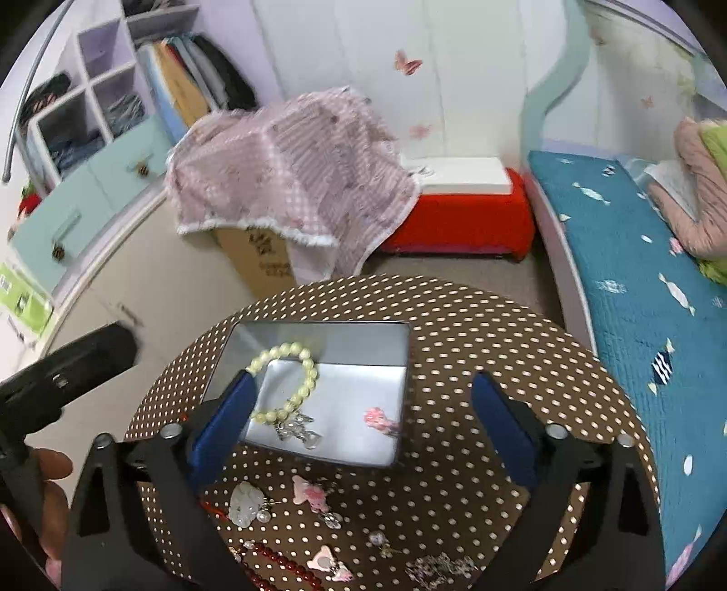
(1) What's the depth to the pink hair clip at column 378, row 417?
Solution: 8.0 in
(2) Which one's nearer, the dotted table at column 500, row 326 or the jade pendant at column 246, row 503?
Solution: the jade pendant
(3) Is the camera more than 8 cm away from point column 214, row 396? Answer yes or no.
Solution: yes
